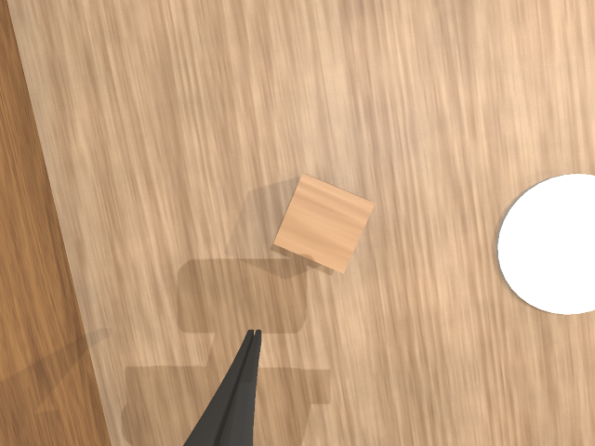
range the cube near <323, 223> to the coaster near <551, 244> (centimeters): 17.3
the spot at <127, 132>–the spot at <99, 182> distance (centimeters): 4.6
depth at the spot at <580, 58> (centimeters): 26.2
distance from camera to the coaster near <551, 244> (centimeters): 27.4
